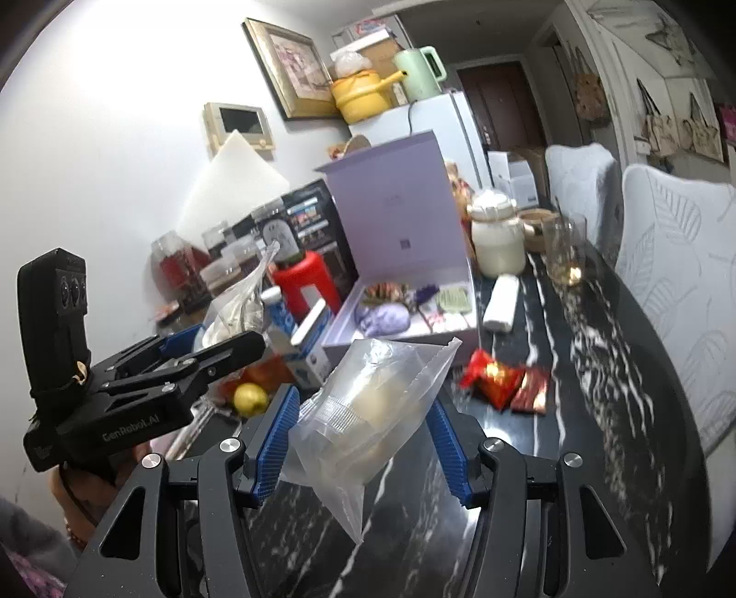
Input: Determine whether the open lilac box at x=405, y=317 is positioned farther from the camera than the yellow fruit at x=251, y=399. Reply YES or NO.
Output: YES.
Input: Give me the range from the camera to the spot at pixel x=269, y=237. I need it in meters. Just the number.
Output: 0.434
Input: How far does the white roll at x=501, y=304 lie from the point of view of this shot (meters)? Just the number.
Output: 0.394
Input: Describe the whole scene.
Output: A gripper with blue pads holds a clear plastic bag above a dark, white-veined table in a home. An open lilac box, jars, red packets and other household items sit on the table, with pale patterned chairs along the right side. A white refrigerator with kettles on top and a brown door are in the background.
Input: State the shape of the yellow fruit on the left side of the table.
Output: Roughly round
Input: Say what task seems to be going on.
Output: Someone seems to be using hand-held grippers to pick up and move bagged items at a cluttered table.
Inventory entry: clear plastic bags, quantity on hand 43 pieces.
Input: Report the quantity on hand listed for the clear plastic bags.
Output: The listed quantity on hand is 43 pieces.
